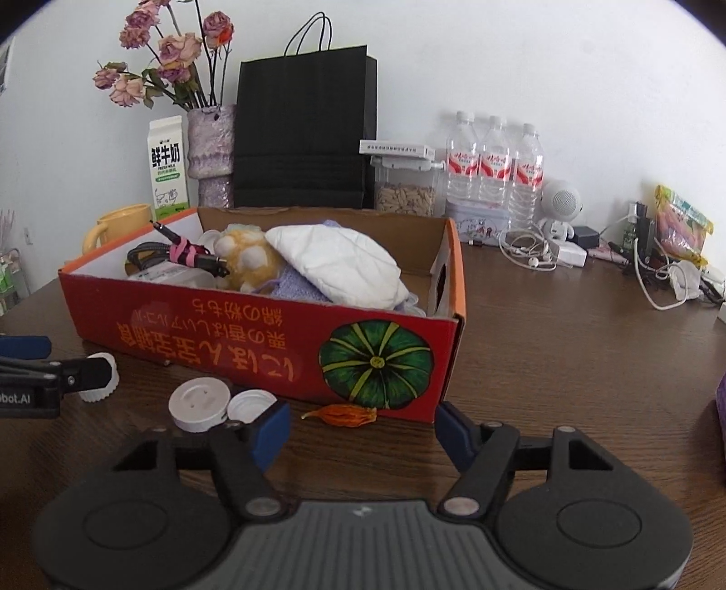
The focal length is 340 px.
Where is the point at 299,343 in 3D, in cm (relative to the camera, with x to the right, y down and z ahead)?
(-3.3, 0.8, 17.4)

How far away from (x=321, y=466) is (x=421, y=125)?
0.617m

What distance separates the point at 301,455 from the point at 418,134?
1.995 feet

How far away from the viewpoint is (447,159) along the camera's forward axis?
1.764 ft

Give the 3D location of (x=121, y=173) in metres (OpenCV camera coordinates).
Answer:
(-0.697, -0.444, 0.709)

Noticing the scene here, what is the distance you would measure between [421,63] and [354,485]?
677mm

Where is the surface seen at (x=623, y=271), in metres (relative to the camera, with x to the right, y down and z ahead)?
(0.479, -0.104, 0.481)

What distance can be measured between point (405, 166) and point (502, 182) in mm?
193

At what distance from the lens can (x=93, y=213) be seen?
2.610ft

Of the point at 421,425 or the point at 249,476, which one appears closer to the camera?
the point at 249,476

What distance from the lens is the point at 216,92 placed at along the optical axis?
545 millimetres

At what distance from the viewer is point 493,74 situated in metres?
0.467

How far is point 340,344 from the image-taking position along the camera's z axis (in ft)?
0.554

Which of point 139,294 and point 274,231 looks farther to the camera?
point 274,231

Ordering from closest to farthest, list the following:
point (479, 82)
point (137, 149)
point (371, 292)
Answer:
point (371, 292)
point (479, 82)
point (137, 149)

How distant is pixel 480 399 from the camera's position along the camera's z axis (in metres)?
0.209

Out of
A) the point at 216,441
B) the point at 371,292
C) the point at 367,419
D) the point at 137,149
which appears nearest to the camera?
the point at 216,441

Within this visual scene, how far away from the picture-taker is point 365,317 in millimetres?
158

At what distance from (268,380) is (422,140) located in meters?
0.567

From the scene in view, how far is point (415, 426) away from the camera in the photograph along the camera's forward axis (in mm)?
186

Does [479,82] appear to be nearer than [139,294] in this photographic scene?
No

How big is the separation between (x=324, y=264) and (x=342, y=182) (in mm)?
368

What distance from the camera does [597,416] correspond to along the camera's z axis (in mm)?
189
